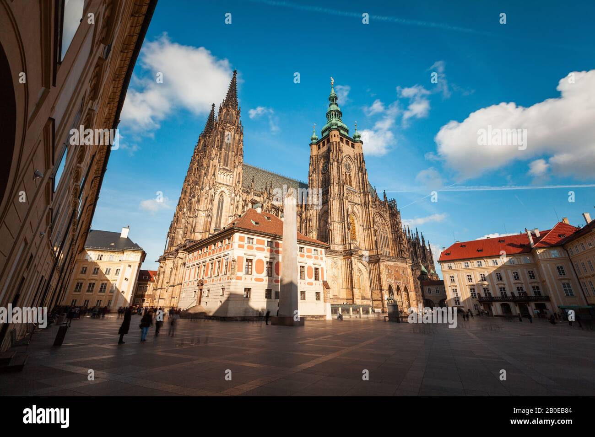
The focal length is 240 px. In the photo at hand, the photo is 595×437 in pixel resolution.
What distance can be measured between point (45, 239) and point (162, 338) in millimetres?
6612

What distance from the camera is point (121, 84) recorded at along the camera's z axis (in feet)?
36.0

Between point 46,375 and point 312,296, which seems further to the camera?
point 312,296

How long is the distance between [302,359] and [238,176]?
4617cm

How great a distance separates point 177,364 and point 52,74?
6459mm

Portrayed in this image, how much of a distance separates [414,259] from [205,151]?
67.2 m

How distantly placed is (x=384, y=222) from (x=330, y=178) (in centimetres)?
1754

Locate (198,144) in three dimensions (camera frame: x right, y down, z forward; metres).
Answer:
(-27.52, -20.75, 67.00)

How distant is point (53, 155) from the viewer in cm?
524

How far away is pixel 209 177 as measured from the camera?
46.8 m

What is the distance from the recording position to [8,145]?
3326 millimetres

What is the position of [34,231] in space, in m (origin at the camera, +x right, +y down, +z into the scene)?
(-7.20, 0.36, 6.57)

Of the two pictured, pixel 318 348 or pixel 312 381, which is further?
pixel 318 348

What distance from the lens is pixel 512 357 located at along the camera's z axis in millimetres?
7629

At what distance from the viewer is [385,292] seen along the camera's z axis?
46.3m

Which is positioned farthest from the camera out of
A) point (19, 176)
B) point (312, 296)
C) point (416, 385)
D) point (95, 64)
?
point (312, 296)

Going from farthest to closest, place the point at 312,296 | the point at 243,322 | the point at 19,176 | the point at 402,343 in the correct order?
the point at 312,296 → the point at 243,322 → the point at 402,343 → the point at 19,176

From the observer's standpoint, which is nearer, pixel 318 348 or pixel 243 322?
pixel 318 348

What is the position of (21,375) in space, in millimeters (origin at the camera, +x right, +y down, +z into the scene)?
(-5577, 3183, 4848)

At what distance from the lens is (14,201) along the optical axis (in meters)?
4.31

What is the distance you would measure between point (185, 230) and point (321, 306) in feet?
108

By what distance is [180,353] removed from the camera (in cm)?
780

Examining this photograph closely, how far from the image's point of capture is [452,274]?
161ft
